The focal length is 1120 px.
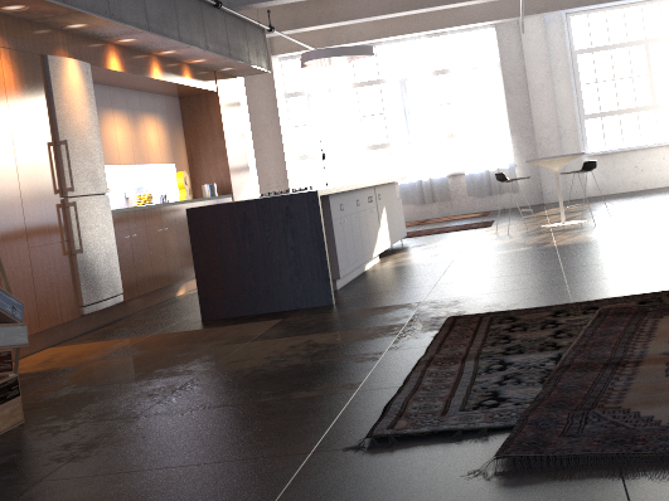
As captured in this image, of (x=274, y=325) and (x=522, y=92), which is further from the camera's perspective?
(x=522, y=92)

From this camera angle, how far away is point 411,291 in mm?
9440

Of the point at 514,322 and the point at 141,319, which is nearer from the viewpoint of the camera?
the point at 514,322

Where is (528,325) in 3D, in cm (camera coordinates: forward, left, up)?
(647, -113, -43)

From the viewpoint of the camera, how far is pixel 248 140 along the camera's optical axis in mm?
23365

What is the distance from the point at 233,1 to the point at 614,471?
11993mm

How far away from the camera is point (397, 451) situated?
161 inches

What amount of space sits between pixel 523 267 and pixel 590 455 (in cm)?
660

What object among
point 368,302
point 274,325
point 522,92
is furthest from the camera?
point 522,92

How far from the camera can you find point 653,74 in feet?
72.5

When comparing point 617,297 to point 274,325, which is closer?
point 617,297

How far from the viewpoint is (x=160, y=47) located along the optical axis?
12.0 m

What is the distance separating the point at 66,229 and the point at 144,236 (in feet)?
6.23

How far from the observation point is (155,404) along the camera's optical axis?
5.80m

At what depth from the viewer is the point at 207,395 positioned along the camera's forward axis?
5834mm

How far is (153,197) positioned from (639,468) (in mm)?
11420

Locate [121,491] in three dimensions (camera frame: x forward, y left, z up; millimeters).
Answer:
(4110, 766, -869)

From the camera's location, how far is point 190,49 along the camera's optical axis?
12547mm

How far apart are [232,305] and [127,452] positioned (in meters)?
4.70

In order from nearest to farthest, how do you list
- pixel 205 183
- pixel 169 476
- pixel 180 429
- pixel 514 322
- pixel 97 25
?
pixel 169 476
pixel 180 429
pixel 514 322
pixel 97 25
pixel 205 183

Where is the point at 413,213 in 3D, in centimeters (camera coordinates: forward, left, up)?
(2288, -164, 77)

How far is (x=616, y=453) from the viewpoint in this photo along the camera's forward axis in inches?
140

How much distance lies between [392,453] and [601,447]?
31.4 inches
